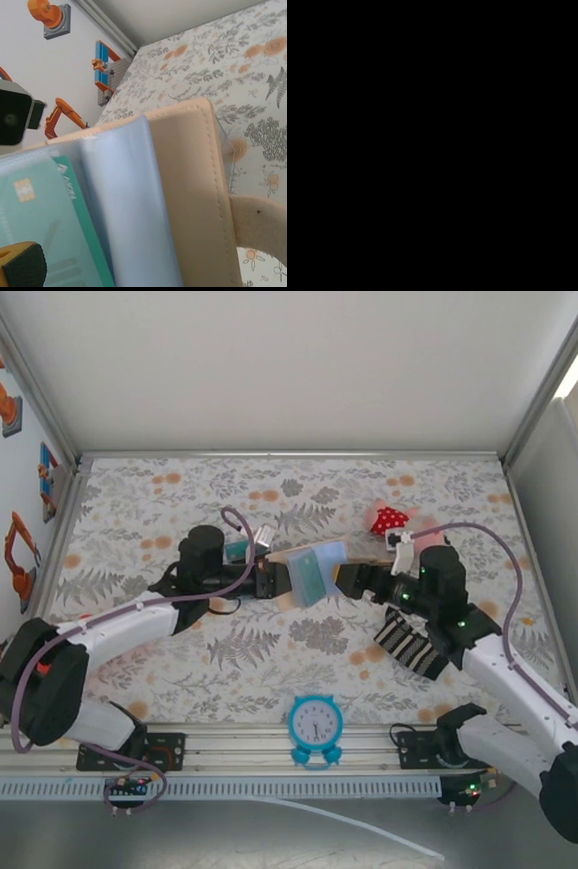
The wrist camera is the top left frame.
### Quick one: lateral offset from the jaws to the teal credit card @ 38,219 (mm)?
63 mm left

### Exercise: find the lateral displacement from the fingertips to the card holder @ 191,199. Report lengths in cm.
1.1 cm right

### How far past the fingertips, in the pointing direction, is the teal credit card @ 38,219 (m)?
0.032 m

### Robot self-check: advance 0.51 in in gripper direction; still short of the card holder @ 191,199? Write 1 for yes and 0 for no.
1

